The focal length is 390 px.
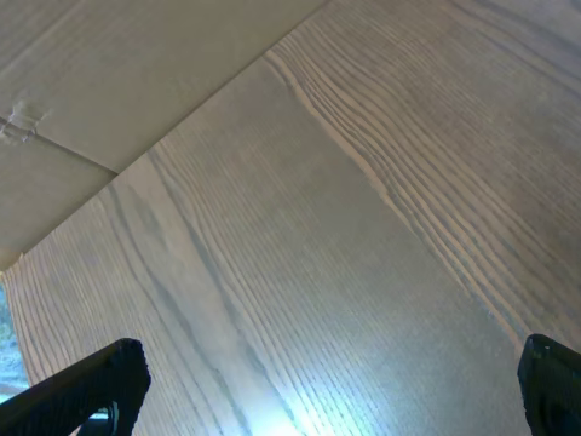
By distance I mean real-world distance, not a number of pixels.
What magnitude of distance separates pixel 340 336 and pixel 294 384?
6.2 centimetres

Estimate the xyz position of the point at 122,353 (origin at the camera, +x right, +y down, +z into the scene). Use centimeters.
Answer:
(-3.7, 3.0, 8.9)

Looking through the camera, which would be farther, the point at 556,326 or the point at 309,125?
the point at 309,125

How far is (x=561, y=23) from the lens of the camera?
0.363m

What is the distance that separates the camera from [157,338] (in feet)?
1.425

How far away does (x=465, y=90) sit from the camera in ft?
1.254

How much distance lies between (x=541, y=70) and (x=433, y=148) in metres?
0.126

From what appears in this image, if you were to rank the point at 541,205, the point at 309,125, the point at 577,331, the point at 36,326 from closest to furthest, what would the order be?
1. the point at 577,331
2. the point at 541,205
3. the point at 309,125
4. the point at 36,326

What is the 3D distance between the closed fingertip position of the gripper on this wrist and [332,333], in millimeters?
280

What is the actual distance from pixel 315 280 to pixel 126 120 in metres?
0.295

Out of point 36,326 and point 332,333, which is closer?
point 332,333

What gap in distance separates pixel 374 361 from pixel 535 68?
318 millimetres

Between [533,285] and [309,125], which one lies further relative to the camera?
[309,125]

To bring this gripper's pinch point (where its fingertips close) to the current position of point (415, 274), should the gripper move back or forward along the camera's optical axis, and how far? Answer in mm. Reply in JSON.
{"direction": "forward", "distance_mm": 254}

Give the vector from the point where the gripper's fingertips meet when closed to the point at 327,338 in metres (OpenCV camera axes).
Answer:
(0.028, 0.078, 0.268)

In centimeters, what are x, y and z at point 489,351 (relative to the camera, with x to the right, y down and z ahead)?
(16.3, 11.0, 30.8)

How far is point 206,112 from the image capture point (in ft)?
1.657

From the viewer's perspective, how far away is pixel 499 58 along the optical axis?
0.377 meters

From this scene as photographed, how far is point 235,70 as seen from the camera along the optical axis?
19.68 inches

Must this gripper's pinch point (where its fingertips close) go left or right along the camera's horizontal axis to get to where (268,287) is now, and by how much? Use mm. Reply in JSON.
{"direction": "left", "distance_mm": 29}

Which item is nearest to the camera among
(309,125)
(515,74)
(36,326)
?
(515,74)

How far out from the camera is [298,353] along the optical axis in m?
0.370

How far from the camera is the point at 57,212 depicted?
532 mm

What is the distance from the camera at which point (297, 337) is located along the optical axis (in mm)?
375

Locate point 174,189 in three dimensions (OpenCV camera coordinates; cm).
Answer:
(-13.8, -3.4, 48.7)

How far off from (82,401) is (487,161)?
0.367 meters

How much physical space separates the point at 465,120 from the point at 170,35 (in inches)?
12.59
